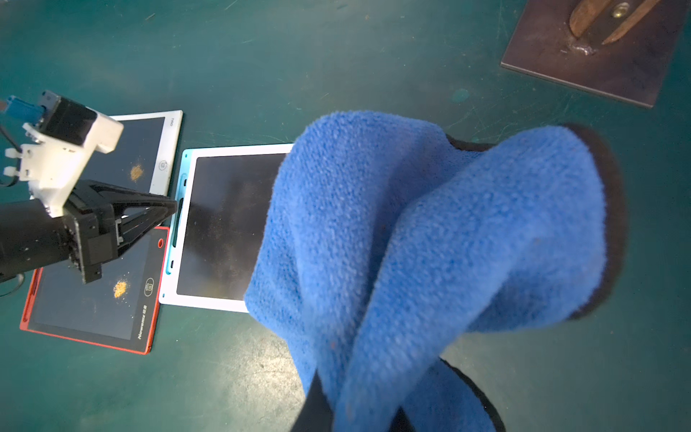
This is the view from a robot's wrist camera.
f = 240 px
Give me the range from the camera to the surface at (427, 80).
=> About 11.7 inches.
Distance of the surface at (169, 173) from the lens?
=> About 13.4 inches.
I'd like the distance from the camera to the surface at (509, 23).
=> About 11.4 inches.
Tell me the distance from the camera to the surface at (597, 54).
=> About 10.2 inches.
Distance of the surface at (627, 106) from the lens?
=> About 9.7 inches.
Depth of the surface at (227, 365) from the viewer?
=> About 10.8 inches.
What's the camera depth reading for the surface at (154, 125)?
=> About 14.3 inches.
